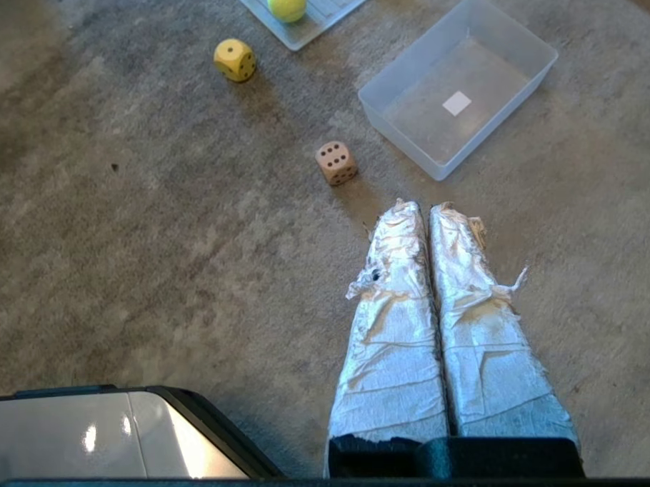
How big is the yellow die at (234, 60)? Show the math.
Physical size ≈ 6.1 cm
Edge pixels: (222, 73), (249, 46)
Apparent size = sqrt((249 - 222)^2 + (73 - 46)^2) = 38 px
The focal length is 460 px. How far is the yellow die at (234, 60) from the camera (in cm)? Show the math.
Depth = focal length * physical size / apparent size = 460 * 6.1 / 38 = 73.8 cm
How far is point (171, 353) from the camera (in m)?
0.661
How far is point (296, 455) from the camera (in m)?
0.616
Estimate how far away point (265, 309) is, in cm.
67.3
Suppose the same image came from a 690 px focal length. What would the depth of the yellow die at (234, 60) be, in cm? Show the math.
Depth = focal length * physical size / apparent size = 690 * 6.1 / 38 = 110.8 cm
